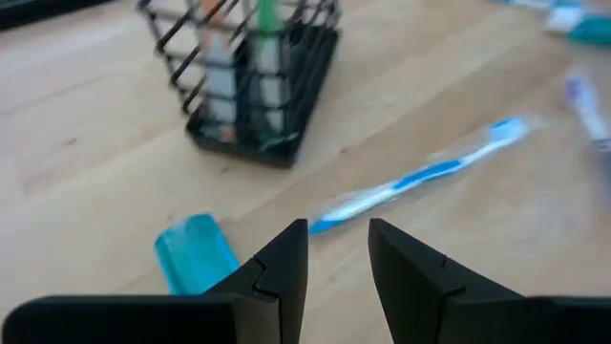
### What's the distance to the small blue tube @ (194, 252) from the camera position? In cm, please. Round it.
around 16 cm

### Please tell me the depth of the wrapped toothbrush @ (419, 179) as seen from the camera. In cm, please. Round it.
around 21 cm

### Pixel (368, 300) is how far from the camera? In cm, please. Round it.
around 17 cm

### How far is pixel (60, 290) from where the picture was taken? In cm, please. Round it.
around 17 cm

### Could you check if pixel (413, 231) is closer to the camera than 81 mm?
no

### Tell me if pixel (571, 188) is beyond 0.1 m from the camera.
yes

